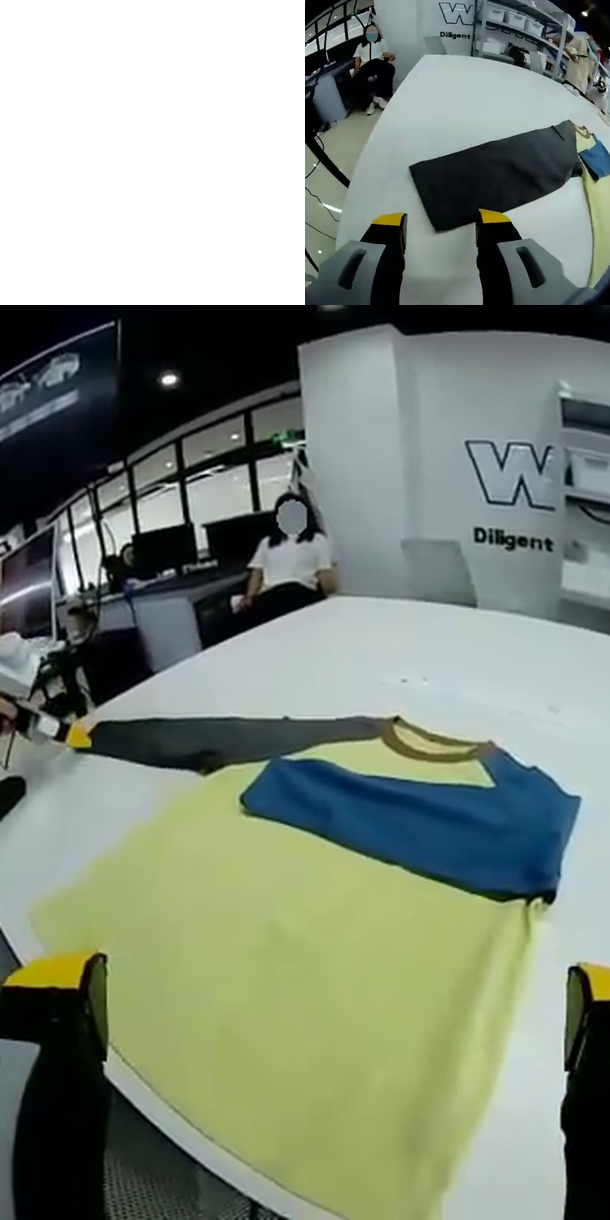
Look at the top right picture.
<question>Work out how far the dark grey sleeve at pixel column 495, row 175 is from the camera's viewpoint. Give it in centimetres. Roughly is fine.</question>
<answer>Depth: 17 centimetres.</answer>
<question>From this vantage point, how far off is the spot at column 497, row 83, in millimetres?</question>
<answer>About 414 millimetres.</answer>
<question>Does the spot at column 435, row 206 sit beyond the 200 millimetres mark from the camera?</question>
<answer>no</answer>
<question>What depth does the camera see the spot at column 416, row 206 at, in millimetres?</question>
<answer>The depth is 136 millimetres.</answer>
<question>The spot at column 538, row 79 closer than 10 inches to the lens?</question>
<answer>no</answer>
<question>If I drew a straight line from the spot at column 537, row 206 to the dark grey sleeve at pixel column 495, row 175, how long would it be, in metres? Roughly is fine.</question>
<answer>Estimated: 0.08 metres.</answer>
